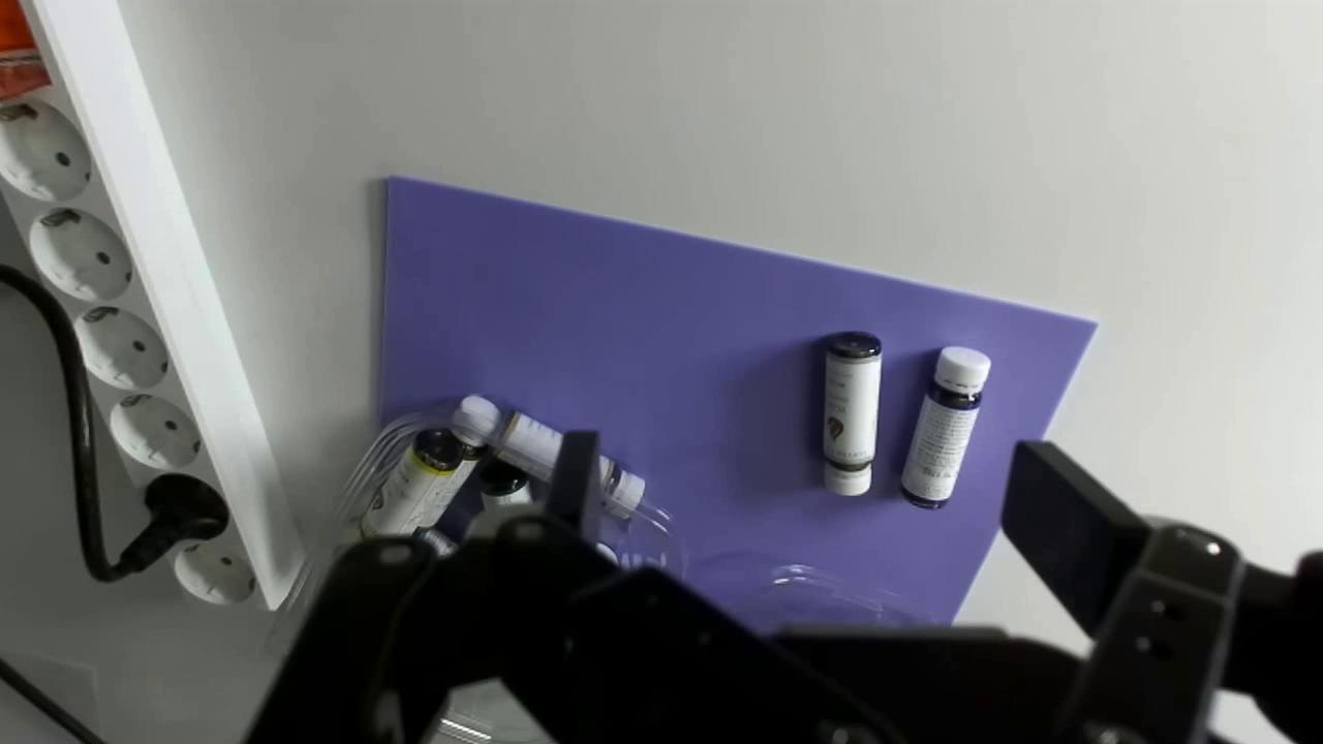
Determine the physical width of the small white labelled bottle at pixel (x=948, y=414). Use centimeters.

2.4

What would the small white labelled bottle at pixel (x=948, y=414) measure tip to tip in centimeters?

8.0

